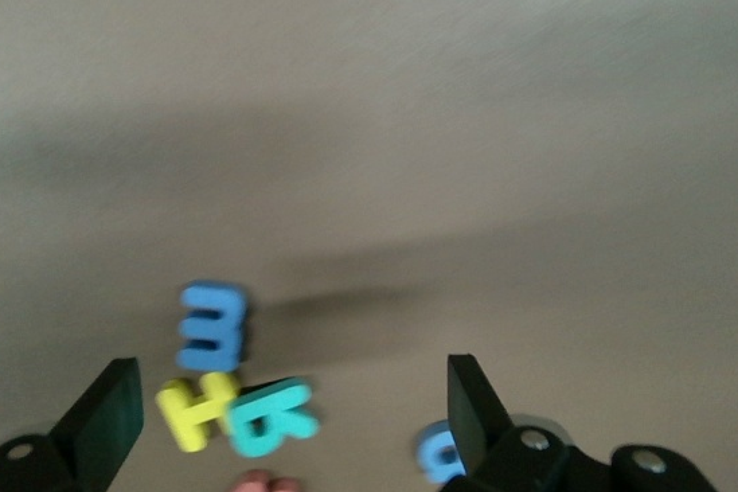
closest to fingertips between the teal letter at (x=273, y=414) and the small blue letter at (x=441, y=451): The teal letter.
